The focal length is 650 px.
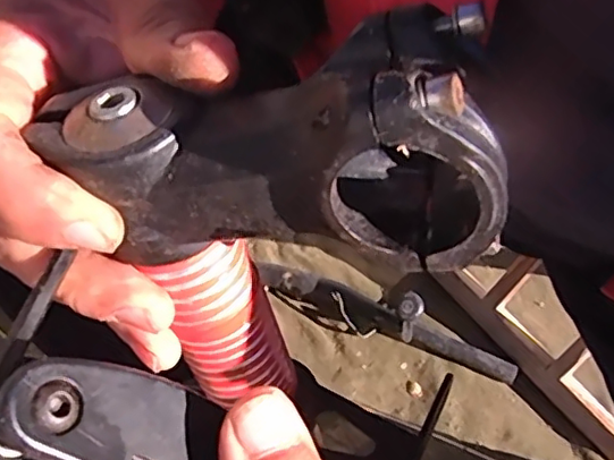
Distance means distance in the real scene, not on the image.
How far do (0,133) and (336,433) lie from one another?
154mm

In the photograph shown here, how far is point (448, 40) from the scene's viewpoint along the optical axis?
5.31 inches

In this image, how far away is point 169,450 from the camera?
0.476ft

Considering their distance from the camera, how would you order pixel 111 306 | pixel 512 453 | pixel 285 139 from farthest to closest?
pixel 512 453, pixel 111 306, pixel 285 139

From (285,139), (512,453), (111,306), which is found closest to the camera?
(285,139)

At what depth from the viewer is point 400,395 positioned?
2.392ft

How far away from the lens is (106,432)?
0.443 feet

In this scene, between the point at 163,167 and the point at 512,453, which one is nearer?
the point at 163,167

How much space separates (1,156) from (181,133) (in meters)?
0.041

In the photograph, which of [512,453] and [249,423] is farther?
[512,453]

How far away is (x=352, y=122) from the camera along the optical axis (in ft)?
0.404

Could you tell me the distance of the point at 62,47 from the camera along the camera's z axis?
0.179 m

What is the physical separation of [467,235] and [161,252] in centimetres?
7.7

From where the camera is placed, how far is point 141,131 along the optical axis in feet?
0.488

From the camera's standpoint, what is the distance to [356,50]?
137mm

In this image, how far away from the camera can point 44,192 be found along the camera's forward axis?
14.7 centimetres

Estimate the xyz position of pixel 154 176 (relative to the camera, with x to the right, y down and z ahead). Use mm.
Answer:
(-35, -12, 149)

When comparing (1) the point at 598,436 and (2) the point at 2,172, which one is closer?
(2) the point at 2,172

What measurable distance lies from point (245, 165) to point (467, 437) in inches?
24.79

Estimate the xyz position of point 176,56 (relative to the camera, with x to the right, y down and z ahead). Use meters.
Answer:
(-0.030, -0.040, 0.150)

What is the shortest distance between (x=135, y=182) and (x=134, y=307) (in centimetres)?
3.9

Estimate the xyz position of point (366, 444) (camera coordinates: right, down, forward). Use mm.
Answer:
(21, 78, 232)
